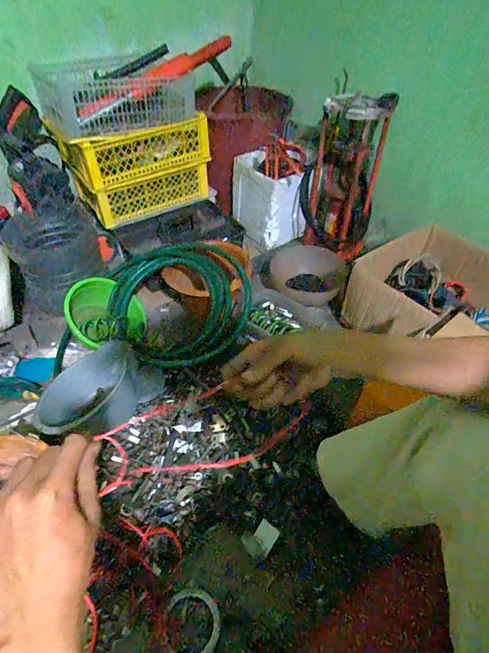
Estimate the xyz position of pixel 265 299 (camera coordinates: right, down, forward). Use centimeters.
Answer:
(6.3, -7.8, 108.1)

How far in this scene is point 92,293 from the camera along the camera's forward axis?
945 millimetres

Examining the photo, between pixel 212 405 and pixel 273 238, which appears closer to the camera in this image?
pixel 212 405

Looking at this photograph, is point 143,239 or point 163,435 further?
point 143,239

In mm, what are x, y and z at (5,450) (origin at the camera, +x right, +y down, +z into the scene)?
(-453, 234, 660)

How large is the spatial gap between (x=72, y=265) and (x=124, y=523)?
776 millimetres

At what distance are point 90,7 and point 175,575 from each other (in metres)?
1.295

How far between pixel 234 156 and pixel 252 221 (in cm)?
21.6

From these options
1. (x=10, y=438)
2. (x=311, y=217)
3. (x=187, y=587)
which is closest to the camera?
(x=187, y=587)

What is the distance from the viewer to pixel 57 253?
1.085m

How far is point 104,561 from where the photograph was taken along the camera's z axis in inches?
24.25

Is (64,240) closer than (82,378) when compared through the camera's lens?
No

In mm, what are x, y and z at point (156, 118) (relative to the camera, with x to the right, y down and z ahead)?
(-255, -598, 1069)

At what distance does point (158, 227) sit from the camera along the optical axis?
123.2 cm

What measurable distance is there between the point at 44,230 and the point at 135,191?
0.302 m

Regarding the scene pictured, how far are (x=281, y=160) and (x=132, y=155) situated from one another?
0.444 meters

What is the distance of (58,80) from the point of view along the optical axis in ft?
3.445

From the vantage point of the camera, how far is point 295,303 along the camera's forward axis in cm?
106.9

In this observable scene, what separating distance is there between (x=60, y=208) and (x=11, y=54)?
15.95 inches

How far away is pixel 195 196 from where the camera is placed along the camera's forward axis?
1.288 meters

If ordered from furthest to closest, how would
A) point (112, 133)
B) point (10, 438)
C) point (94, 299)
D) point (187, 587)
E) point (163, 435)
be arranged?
point (112, 133)
point (94, 299)
point (163, 435)
point (10, 438)
point (187, 587)

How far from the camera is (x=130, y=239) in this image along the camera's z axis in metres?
1.235

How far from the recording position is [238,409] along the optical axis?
848 mm
